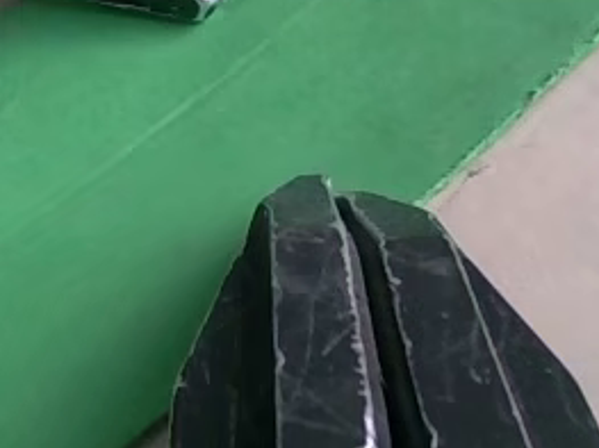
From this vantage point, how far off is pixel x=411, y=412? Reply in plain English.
The camera is 6.5cm from pixel x=411, y=412.
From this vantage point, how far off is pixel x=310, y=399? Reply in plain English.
The camera is 6.4cm from pixel x=310, y=399.
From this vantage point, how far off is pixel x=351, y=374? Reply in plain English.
The camera is 6.6cm from pixel x=351, y=374.
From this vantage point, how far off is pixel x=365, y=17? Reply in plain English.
The camera is 12.6cm from pixel x=365, y=17.
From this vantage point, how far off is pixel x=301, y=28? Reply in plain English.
The camera is 12.8cm from pixel x=301, y=28.
